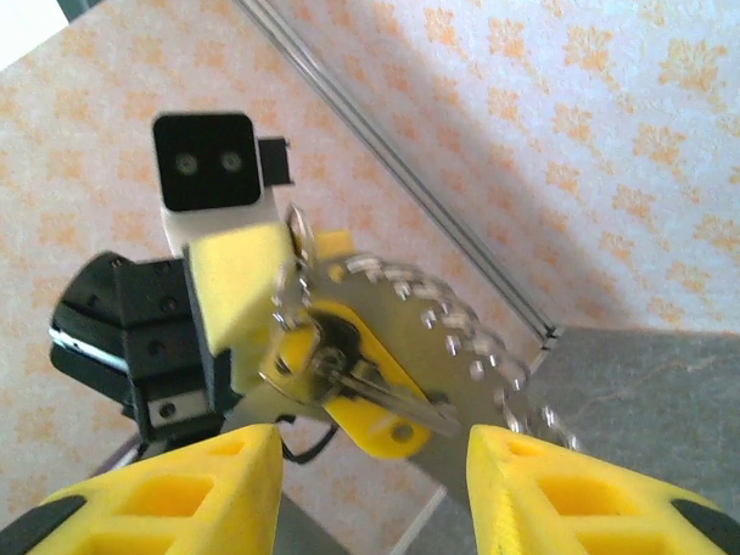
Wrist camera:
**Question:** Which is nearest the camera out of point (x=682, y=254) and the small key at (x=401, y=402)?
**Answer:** the small key at (x=401, y=402)

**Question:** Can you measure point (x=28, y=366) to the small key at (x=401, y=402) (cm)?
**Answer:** ~75.6 centimetres

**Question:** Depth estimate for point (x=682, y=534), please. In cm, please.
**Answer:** ~5.6 centimetres

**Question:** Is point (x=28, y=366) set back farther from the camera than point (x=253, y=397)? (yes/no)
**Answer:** yes

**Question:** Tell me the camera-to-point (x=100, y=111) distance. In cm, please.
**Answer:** ~72.2 centimetres

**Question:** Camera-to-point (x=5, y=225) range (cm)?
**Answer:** ~67.9 centimetres

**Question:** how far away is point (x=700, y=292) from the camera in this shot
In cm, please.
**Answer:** ~59.2 centimetres

